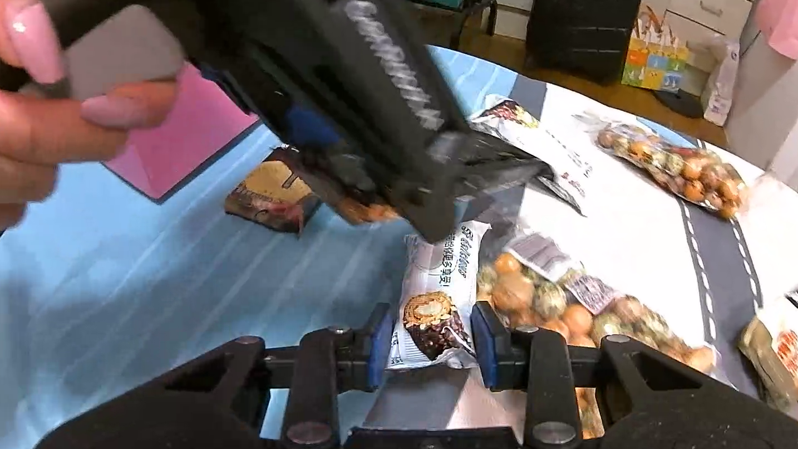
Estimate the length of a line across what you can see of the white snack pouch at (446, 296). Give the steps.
Actual span: about 2.6 cm
Edges: (401, 292), (475, 299)
Span in the image = sqrt((475 - 401)^2 + (299 - 292)^2) = 74 px
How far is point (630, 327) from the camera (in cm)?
17.5
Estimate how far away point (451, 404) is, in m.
0.17
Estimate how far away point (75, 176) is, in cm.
24.3
